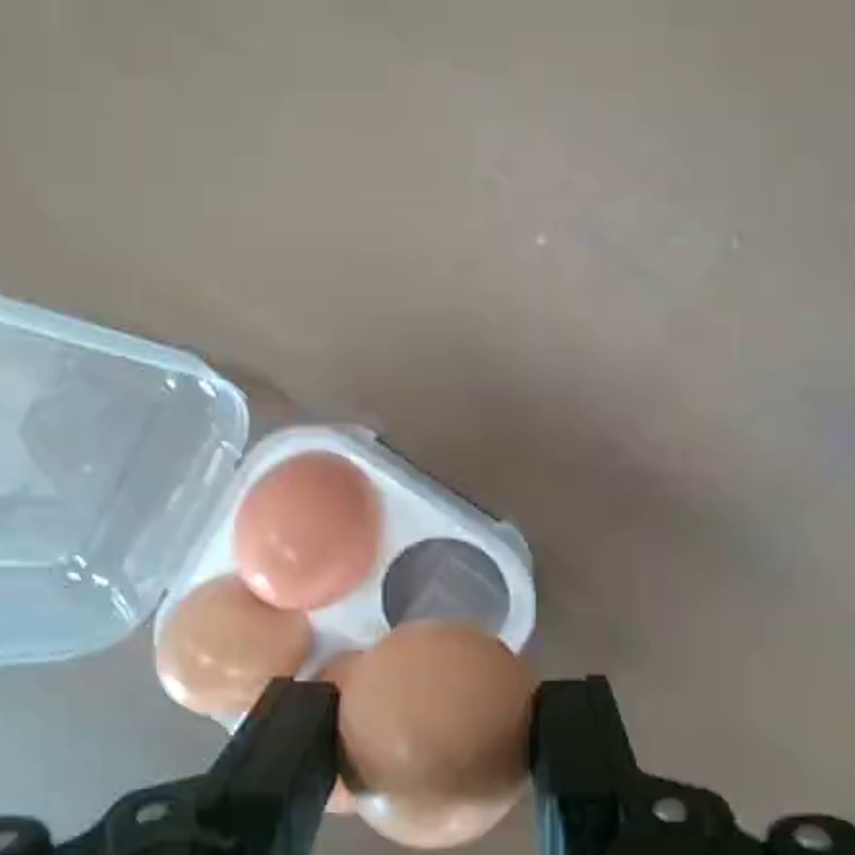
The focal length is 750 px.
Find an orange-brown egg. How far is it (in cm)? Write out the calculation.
Pixel: (436, 701)
Edges: (426, 848), (442, 624)
Size in pixels = sqrt((442 - 426)^2 + (848 - 624)^2) = 225 px
Actual size ≈ 3.7 cm
Depth = focal length * actual size / size in pixels = 750 * 3.7 / 225 = 12.3 cm
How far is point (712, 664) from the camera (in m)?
0.259
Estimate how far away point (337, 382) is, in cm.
25.5
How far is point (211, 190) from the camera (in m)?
0.248
